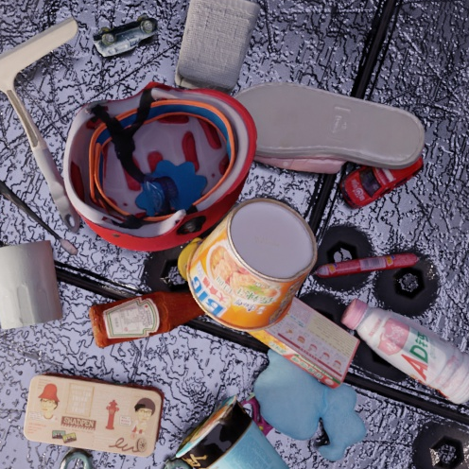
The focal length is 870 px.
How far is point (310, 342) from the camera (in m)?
1.139
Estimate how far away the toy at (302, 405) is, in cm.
115.3
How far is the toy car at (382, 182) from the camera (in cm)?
118.3
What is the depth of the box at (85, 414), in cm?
112.1
